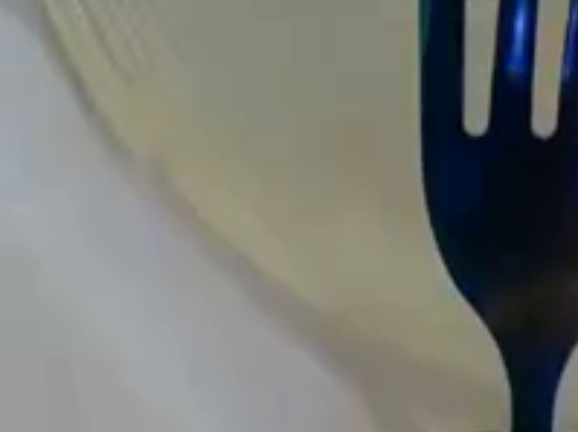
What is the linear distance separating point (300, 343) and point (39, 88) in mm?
93

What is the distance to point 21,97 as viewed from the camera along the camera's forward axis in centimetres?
25.6

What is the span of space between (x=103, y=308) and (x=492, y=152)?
0.160 metres

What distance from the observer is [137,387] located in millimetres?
240

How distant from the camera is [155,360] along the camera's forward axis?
0.788 feet

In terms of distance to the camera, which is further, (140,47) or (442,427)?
(140,47)

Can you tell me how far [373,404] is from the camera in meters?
0.227

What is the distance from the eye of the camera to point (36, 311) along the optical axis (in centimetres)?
24.8

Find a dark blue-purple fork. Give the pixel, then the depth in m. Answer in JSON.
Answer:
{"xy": [562, 166], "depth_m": 0.101}

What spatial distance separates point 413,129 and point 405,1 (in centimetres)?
3.2

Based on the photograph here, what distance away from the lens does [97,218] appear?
0.813 ft

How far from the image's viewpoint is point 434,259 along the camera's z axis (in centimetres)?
22.7

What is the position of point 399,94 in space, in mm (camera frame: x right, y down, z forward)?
(28, -29, 233)

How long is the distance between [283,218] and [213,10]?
0.181 feet

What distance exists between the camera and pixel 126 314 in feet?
0.798

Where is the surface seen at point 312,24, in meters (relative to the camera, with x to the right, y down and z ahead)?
(0.007, -0.047, 0.240)
